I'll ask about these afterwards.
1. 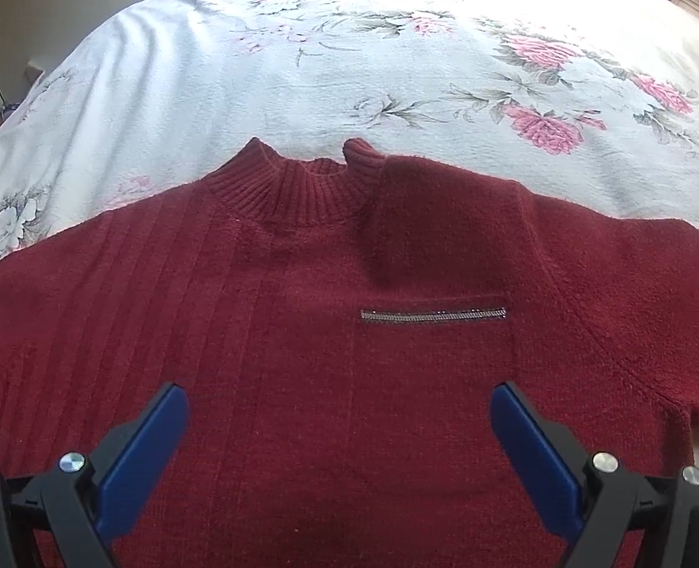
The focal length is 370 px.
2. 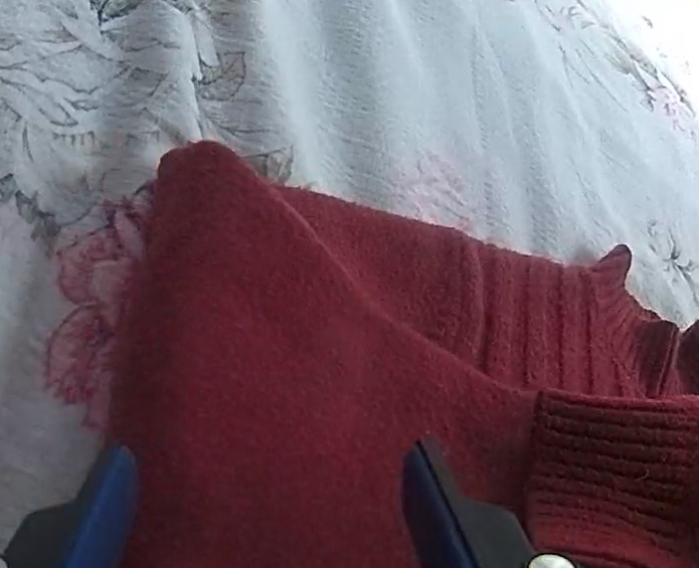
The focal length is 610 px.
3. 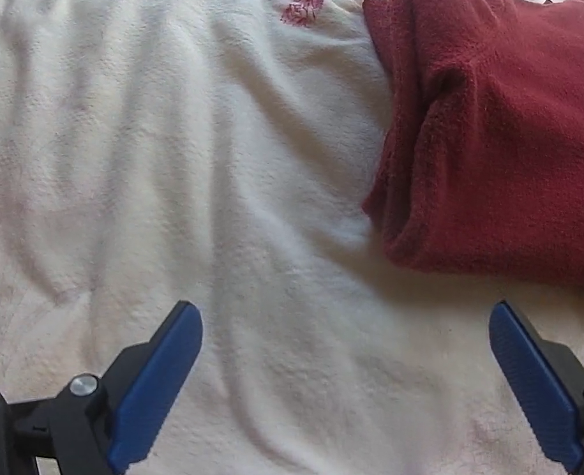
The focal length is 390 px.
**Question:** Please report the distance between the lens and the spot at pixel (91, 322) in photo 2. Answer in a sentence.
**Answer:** From where the picture was taken, the spot at pixel (91, 322) in photo 2 is about 167 mm away.

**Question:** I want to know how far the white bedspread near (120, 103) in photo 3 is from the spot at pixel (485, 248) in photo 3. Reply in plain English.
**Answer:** Straight-line distance, the white bedspread near (120, 103) in photo 3 to the spot at pixel (485, 248) in photo 3: 242 mm.

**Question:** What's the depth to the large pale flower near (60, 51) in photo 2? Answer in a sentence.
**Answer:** The estimated depth of the large pale flower near (60, 51) in photo 2 from the camera is 216 mm.

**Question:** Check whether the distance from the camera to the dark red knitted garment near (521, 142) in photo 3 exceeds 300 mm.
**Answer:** No.

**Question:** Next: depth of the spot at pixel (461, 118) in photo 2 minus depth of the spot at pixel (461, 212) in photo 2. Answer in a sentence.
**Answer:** How much farther the spot at pixel (461, 118) in photo 2 is than the spot at pixel (461, 212) in photo 2 from the camera: 51 mm.

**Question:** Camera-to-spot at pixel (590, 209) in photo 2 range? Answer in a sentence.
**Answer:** The camera sees the spot at pixel (590, 209) in photo 2 at a depth of 406 mm.

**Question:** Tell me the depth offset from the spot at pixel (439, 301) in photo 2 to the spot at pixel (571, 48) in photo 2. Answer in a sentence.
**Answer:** Along the viewing axis, the spot at pixel (571, 48) in photo 2 lies beyond the spot at pixel (439, 301) in photo 2 by 307 mm.

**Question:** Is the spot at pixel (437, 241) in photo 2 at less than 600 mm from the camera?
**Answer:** Yes.

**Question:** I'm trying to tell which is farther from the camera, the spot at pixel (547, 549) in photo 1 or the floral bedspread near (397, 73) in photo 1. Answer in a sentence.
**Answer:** Between the floral bedspread near (397, 73) in photo 1 and the spot at pixel (547, 549) in photo 1, the one that lies farther from the camera is the floral bedspread near (397, 73) in photo 1.

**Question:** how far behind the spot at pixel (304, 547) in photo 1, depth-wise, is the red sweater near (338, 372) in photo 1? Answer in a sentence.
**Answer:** The depth offset of the red sweater near (338, 372) in photo 1 relative to the spot at pixel (304, 547) in photo 1 is 55 mm.

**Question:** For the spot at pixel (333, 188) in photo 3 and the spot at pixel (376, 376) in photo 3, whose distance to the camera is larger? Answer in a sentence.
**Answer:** Of the spot at pixel (333, 188) in photo 3 and the spot at pixel (376, 376) in photo 3, the more remote from the camera is the spot at pixel (333, 188) in photo 3.

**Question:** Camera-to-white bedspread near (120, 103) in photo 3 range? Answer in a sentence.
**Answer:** The white bedspread near (120, 103) in photo 3 sits 236 mm from the camera.

